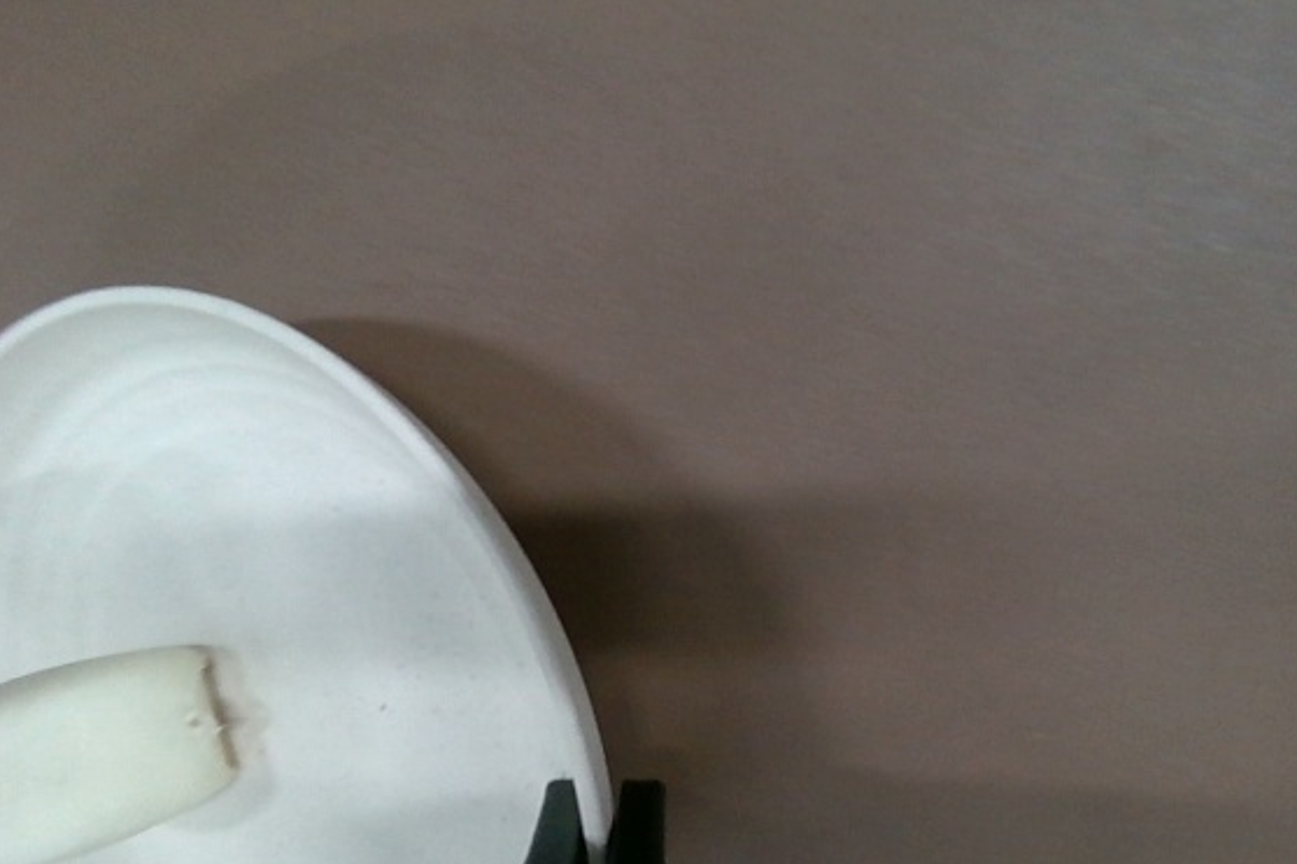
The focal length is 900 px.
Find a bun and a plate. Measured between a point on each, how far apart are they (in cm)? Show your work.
Bun: pixel (89, 753), depth: about 17.9 cm
Plate: pixel (266, 548), depth: about 17.8 cm
Gap across the image: about 5.5 cm
Depth gap = 17.9 - 17.8 = 0.1 cm
Straight-line distance = sqrt(gap across the image^2 + depth gap^2) = sqrt(5.5^2 + 0.1^2) = 5.5 cm
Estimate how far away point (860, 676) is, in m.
0.17
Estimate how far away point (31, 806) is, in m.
0.18
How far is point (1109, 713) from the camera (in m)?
0.16
